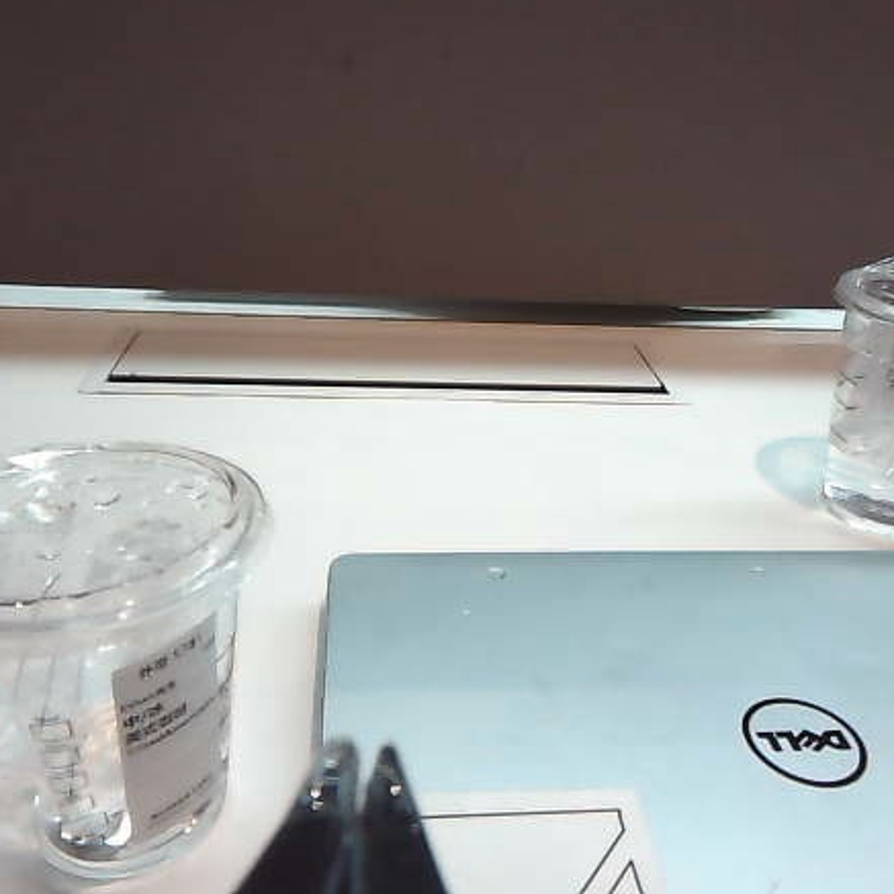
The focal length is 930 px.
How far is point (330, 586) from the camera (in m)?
0.379
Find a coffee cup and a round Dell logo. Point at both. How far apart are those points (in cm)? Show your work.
Coffee cup: at (93, 651), depth ≈ 22.5 cm
Round Dell logo: at (805, 743), depth ≈ 31.5 cm
Gap across the image ≈ 21.3 cm
Depth gap = 31.5 - 22.5 = 9.0 cm
Distance = √(gap across the image² + depth gap²) = √(21.3² + 9.0²) = 23.1 cm
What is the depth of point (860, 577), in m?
0.408
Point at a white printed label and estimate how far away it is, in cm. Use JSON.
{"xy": [174, 712], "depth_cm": 25.5}
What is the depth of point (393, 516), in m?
0.469
